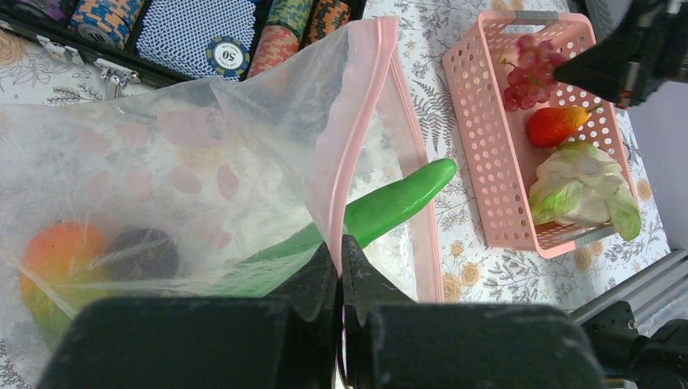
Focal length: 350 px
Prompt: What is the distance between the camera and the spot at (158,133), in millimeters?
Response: 322

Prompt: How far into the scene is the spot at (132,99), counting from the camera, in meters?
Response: 0.318

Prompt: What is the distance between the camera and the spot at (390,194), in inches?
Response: 6.8

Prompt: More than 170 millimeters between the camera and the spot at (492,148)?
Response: Yep

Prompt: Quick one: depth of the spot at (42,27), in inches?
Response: 10.8

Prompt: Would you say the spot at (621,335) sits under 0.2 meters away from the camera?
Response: Nope

